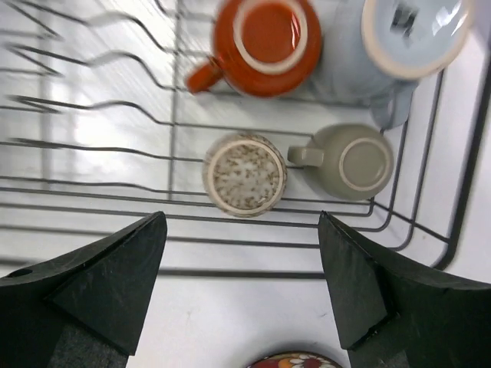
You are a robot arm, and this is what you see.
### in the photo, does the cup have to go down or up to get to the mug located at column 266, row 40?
Up

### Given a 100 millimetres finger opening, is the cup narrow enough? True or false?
True

